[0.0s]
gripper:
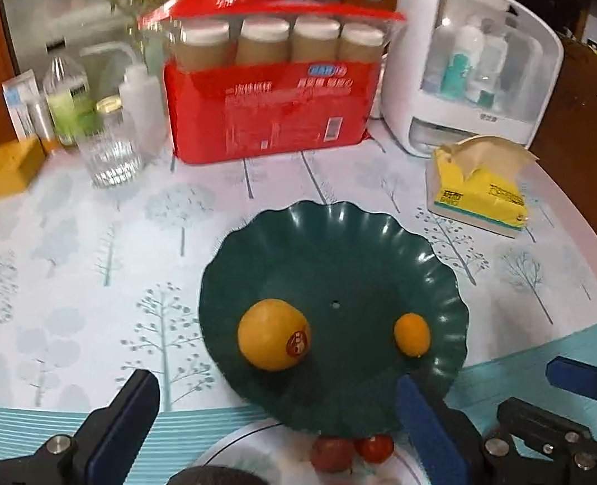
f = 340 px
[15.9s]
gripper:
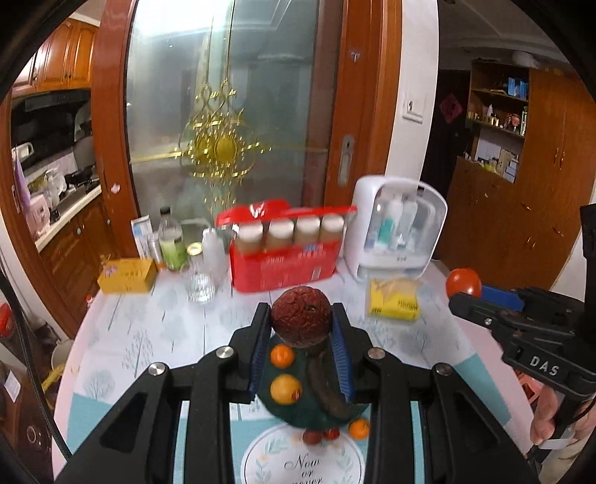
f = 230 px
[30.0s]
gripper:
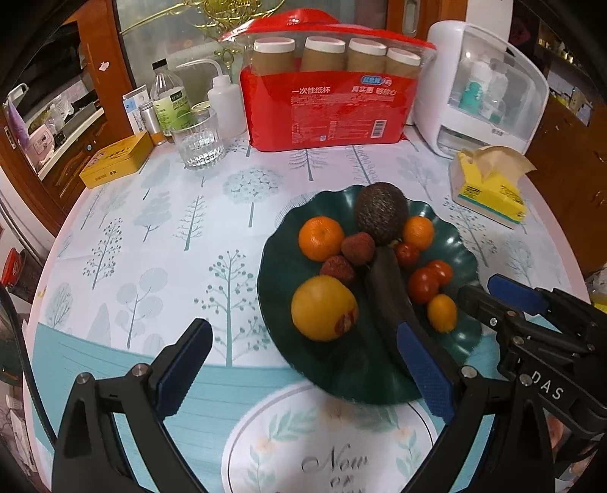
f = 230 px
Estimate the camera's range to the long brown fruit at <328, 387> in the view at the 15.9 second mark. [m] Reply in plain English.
In camera coordinates, the long brown fruit at <328, 387> in the view at the 15.9 second mark has a depth of 0.353 m.
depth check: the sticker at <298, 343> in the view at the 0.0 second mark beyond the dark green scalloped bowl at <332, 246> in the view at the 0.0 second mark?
No.
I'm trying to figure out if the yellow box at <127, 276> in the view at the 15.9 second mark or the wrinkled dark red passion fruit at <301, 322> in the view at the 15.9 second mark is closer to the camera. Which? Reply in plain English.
Between the yellow box at <127, 276> in the view at the 15.9 second mark and the wrinkled dark red passion fruit at <301, 322> in the view at the 15.9 second mark, the one more in the foreground is the wrinkled dark red passion fruit.
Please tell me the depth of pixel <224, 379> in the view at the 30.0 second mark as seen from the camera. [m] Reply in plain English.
In camera coordinates, pixel <224, 379> in the view at the 30.0 second mark has a depth of 0.187 m.
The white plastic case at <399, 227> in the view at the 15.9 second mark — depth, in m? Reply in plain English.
The depth at the white plastic case at <399, 227> in the view at the 15.9 second mark is 0.624 m.
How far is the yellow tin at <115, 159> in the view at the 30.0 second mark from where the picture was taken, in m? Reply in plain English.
The yellow tin at <115, 159> in the view at the 30.0 second mark appears at a camera distance of 0.333 m.
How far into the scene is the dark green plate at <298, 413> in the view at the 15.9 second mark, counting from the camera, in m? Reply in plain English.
The distance between the camera and the dark green plate at <298, 413> in the view at the 15.9 second mark comes out to 0.333 m.
